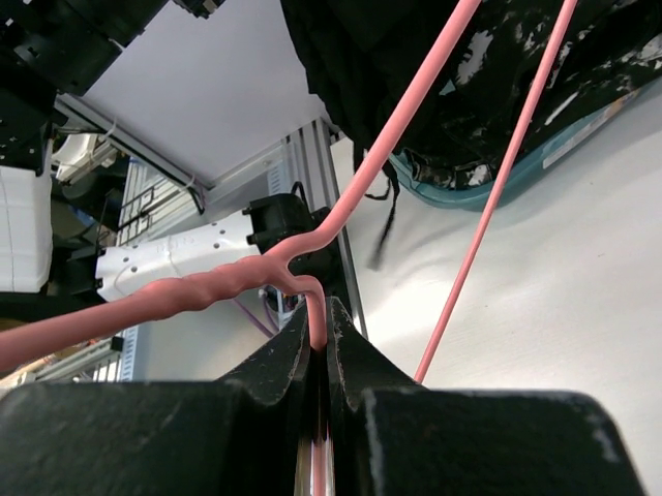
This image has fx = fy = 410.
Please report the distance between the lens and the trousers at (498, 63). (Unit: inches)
Its depth is about 18.5 in.
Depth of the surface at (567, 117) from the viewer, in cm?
It's about 39.3 cm away.
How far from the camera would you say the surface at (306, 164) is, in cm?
Looks like 71.4 cm.
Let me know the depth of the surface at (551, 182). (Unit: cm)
46.8 cm from the camera.
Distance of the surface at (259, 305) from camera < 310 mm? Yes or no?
no
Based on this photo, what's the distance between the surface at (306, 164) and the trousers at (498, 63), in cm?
They're about 34.8 cm apart.
